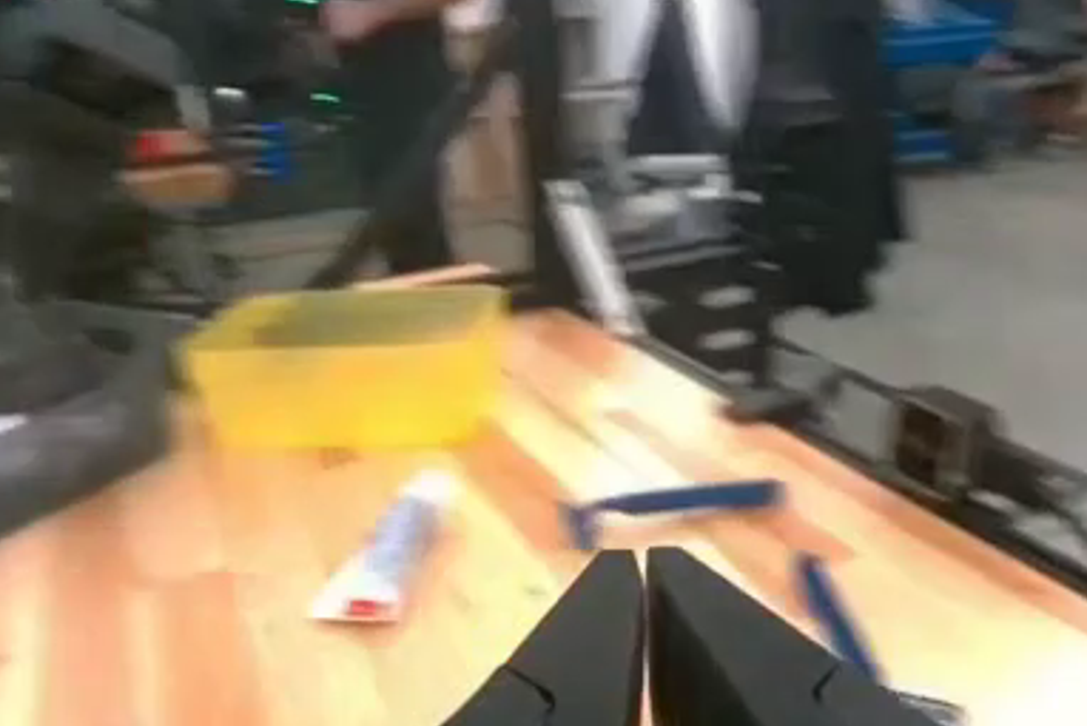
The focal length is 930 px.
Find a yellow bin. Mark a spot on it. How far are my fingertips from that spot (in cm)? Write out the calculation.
Where the fingertips would meet: at (649, 571), depth ≈ 11.0 cm
Yellow bin: at (325, 368), depth ≈ 55.1 cm
Ahead = object depth - fingertip depth = 55.1 - 11.0 = 44.1 cm
Right of the fingertips ≈ -15.2 cm
Down from the fingertips ≈ -4.4 cm
Total distance = √(ahead² + right² + down²) = √(44.1² + (-15.2)² + (-4.4)²) = 46.9 cm
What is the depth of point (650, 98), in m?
3.216
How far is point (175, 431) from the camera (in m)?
0.614
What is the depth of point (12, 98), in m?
0.336
